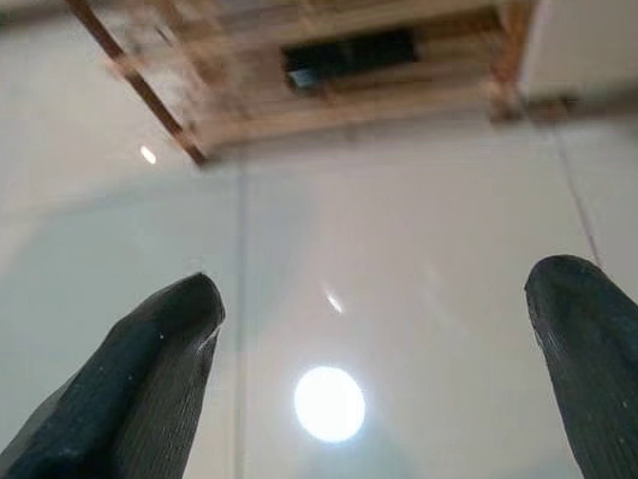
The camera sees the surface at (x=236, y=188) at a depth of 35.5 in.
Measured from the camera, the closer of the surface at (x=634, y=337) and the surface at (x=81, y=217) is the surface at (x=634, y=337).
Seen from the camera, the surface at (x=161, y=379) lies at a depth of 2.8 in.
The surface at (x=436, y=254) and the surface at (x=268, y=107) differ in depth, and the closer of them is the surface at (x=436, y=254).
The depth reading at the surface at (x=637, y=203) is 30.2 in.
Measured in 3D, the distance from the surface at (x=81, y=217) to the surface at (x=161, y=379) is 39.5 in.
